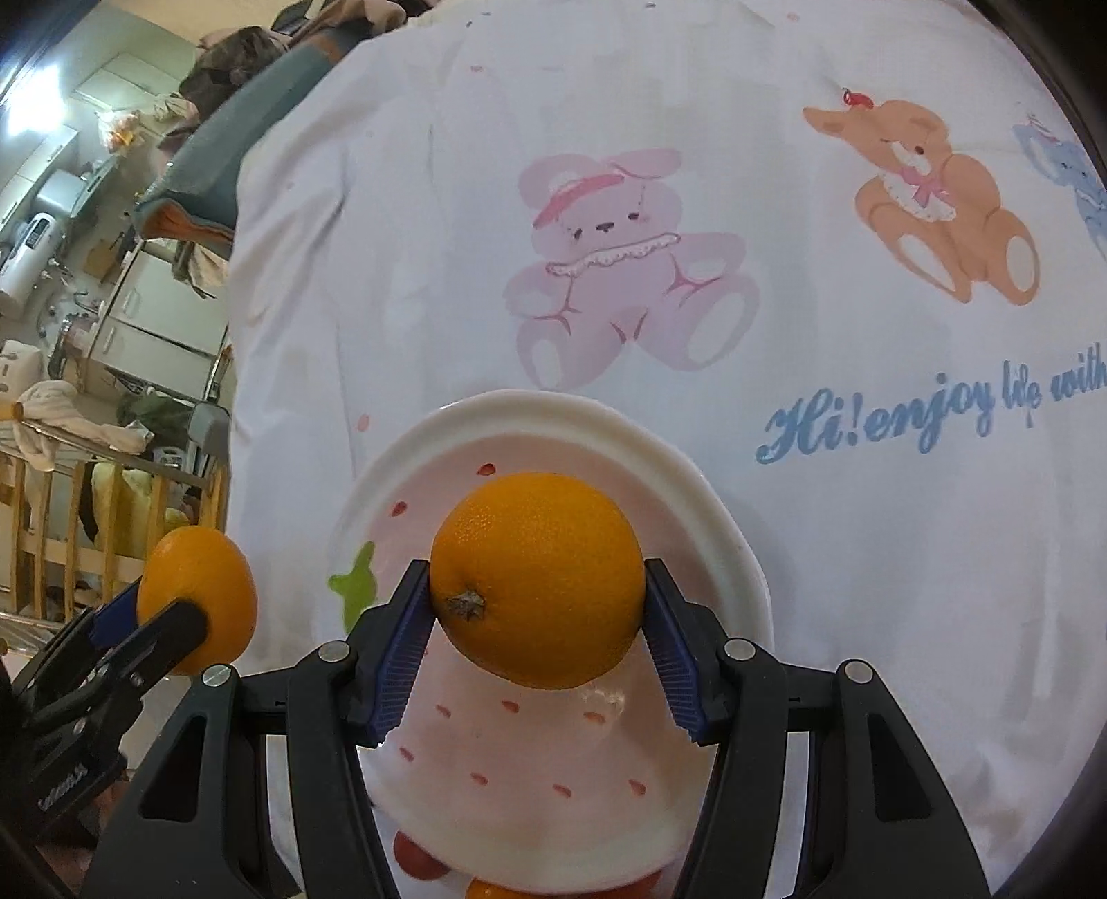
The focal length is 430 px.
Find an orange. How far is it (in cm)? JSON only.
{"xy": [536, 560], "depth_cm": 9.4}
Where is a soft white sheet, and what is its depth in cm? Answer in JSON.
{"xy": [394, 285], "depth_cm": 23.2}
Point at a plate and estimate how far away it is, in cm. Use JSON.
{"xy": [536, 791], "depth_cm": 13.4}
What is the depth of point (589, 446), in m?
0.143
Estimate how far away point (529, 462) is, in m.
0.162
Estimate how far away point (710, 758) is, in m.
0.098
